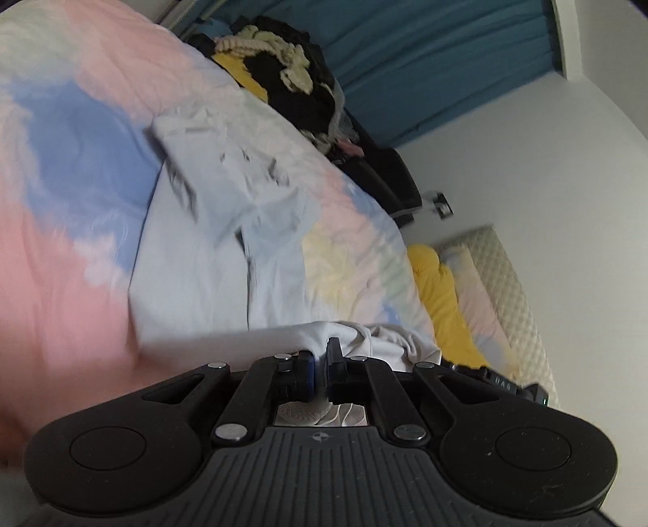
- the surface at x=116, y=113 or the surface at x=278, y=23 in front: surface at x=116, y=113
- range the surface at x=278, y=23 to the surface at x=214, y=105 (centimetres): 118.4
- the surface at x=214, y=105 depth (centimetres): 53.0
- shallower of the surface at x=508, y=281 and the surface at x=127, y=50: surface at x=127, y=50
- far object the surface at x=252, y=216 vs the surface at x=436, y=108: surface at x=436, y=108
